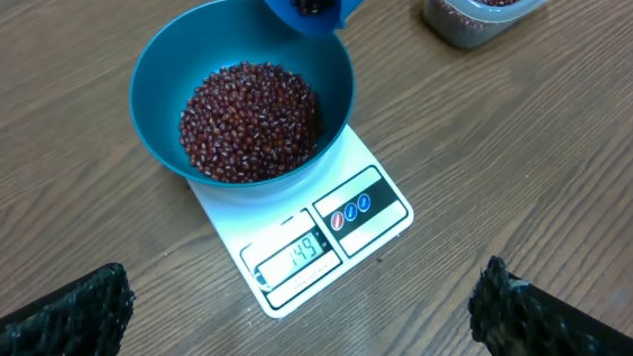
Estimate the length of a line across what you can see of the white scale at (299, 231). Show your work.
True span: about 15.0 cm
Opposite edges: (230, 253), (378, 164)
Apparent span = sqrt((378 - 230)^2 + (253 - 164)^2) = 173 px
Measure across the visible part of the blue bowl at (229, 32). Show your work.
True span: about 16.3 cm
Opposite edges: (145, 50), (333, 141)
Apparent span = sqrt((333 - 145)^2 + (141 - 50)^2) = 209 px
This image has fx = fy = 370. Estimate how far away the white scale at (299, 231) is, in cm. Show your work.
Distance = focal length * true span / apparent span = 370 * 15.0 / 173 = 32.1 cm
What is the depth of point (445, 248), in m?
0.32
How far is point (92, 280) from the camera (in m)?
0.08
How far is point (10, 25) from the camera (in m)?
0.42
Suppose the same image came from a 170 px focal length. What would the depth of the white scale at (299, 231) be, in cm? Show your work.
Distance = focal length * true span / apparent span = 170 * 15.0 / 173 = 14.7 cm
